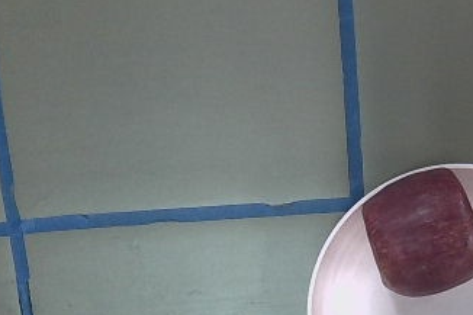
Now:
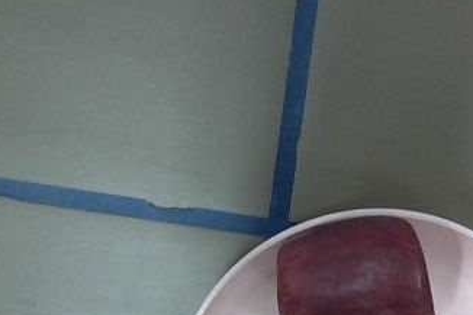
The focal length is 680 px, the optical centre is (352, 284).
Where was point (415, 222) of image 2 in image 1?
[454, 169]
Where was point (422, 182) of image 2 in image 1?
[453, 145]
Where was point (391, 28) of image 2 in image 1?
[407, 44]
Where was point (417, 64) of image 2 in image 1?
[431, 64]
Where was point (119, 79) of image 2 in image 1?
[231, 122]
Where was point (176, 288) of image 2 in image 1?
[295, 260]
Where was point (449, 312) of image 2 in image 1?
out of view
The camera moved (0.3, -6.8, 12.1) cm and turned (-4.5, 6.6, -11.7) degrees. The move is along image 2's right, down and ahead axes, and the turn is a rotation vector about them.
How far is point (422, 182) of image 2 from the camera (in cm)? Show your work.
Match in image 1: (453, 145)
Lens distortion: small
With the camera's turn undone = (453, 145) rotated by (4.5, -6.6, 11.7) degrees = (407, 107)
Disparity in y = 107 − 182 = -75 px
Pixels from centre = 107 − 284 = -177 px
Depth = (focal length × move down − pixels from centre × move ahead) / disparity = (680 × (-6.8) − (-177) × 12.1) / (-75) = (-4624 − (-2141.7)) / (-75) = -2482.3 / (-75) = 33.1 cm
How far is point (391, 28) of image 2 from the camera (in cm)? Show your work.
Match in image 1: (407, 44)
Lens distortion: small
With the camera's turn undone = (407, 44) rotated by (4.5, -6.6, 11.7) degrees = (384, -7)
Disparity in y = -7 − 28 = -35 px
Pixels from centre = -7 − 284 = -291 px
Depth = (focal length × move down − pixels from centre × move ahead) / disparity = (680 × (-6.8) − (-291) × 12.1) / (-35) = (-4624 − (-3521.1)) / (-35) = -1102.9 / (-35) = 31.5 cm
